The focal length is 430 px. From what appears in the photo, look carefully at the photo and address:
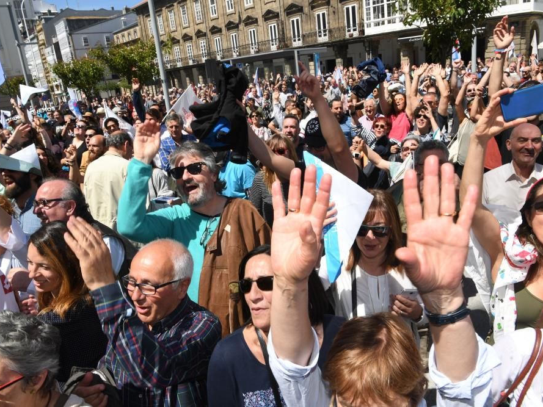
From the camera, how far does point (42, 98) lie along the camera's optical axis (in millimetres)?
41121

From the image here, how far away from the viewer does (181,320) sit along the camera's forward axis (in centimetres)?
202

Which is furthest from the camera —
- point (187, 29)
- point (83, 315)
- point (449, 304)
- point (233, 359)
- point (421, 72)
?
point (187, 29)

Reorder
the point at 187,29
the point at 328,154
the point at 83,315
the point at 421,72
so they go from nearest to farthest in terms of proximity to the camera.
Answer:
the point at 83,315, the point at 328,154, the point at 421,72, the point at 187,29

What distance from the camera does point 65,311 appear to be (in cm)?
218

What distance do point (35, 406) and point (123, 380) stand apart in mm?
349

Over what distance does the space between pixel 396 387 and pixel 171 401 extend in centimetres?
98

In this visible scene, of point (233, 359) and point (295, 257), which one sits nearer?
point (295, 257)

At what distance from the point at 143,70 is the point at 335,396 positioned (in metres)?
27.2

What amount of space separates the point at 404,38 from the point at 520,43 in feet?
23.6

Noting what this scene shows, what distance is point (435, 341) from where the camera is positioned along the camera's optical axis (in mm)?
1327

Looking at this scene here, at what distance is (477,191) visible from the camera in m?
1.33

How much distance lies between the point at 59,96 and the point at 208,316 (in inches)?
2215

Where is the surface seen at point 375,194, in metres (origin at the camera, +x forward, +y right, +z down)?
(2.49, 0.61, -0.05)

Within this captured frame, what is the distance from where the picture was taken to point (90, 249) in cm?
165

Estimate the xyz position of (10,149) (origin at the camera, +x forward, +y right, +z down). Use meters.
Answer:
(6.07, -3.69, -0.77)

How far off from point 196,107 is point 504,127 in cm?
176

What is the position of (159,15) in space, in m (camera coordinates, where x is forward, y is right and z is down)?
(52.98, -13.92, -23.32)

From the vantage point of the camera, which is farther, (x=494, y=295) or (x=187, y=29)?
(x=187, y=29)

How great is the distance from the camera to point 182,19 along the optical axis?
50.3 meters

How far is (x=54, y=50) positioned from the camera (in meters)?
73.2

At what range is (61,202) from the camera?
304cm

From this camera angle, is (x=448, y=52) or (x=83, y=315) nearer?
(x=83, y=315)
